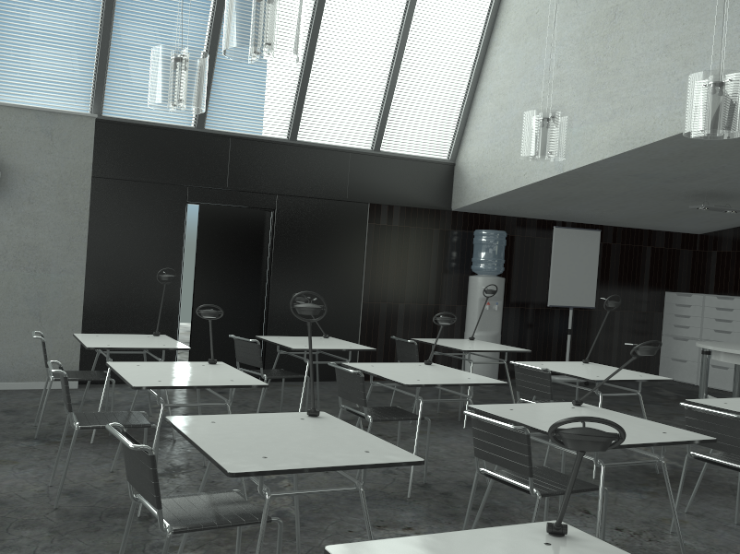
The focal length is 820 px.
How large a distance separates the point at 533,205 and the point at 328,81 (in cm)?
268

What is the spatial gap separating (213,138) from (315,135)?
3.65 ft

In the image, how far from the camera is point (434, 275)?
943 centimetres

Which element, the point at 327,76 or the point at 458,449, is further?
the point at 327,76

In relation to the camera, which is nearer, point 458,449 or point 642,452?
point 642,452

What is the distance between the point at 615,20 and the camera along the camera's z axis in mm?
7311

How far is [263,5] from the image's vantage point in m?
3.63

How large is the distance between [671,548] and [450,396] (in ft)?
14.3

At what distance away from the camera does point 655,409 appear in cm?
833

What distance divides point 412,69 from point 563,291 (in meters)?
3.19

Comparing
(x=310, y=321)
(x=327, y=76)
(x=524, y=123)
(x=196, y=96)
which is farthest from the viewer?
(x=327, y=76)

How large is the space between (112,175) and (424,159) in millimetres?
3458

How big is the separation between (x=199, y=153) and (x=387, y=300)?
8.63 feet

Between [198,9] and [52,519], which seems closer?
[52,519]

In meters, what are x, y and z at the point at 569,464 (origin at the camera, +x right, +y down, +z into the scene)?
(1.40, 1.31, 5.72)

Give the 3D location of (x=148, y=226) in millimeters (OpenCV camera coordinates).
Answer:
(-2166, -495, 7977)

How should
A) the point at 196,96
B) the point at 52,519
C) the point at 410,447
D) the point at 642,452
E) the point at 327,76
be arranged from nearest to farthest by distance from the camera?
the point at 642,452 → the point at 52,519 → the point at 196,96 → the point at 410,447 → the point at 327,76

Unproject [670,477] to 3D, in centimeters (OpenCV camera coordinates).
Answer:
(201, 135, 550)

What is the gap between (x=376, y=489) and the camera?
481 centimetres

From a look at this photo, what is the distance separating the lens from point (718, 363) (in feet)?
33.5

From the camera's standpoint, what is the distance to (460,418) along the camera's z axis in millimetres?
7185

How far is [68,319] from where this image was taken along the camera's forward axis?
7.49 metres

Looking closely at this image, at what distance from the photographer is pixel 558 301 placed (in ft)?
32.1
